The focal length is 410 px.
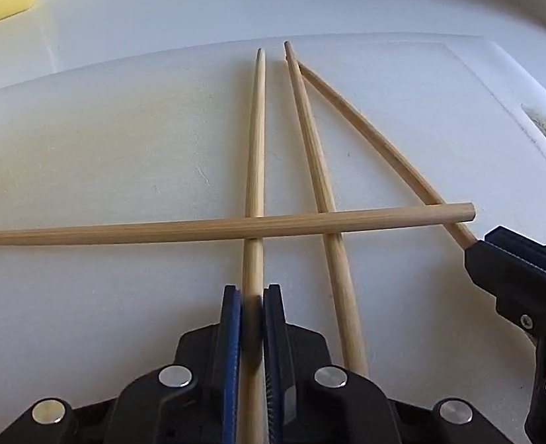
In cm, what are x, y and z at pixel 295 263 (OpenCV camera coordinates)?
(0.8, 1.5, 14.5)

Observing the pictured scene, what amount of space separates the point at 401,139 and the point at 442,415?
0.144 metres

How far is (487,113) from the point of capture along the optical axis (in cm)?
20.6

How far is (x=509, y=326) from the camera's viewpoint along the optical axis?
13.0 centimetres

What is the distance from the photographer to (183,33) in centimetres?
26.2

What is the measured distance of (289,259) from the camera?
5.73 inches

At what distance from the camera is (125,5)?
30.0cm

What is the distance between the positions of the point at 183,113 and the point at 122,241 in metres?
0.077

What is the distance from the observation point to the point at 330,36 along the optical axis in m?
0.248

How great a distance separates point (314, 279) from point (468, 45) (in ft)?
0.753

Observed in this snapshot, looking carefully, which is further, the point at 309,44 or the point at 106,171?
the point at 309,44

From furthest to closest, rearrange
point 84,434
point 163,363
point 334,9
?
1. point 334,9
2. point 163,363
3. point 84,434

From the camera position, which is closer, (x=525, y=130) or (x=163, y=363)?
(x=163, y=363)

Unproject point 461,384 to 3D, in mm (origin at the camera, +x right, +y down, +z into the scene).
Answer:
(64, 55, 119)

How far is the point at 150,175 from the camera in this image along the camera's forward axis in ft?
0.550

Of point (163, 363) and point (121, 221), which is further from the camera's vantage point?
point (121, 221)

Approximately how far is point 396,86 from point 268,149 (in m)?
0.092

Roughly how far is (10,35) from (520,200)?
0.401m

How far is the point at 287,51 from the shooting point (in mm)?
223

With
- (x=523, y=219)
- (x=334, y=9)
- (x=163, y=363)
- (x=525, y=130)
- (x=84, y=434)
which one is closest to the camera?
(x=84, y=434)

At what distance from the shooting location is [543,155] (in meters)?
0.189

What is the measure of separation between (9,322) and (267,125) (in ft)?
0.467

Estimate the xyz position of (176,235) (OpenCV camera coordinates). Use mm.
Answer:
(-36, 5, 149)
